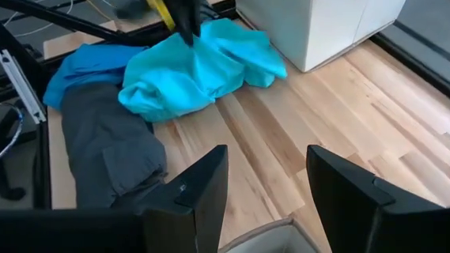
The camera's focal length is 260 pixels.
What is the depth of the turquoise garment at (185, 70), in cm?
52.5
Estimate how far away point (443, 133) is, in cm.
45.9
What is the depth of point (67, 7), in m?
2.510
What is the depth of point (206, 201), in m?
0.067
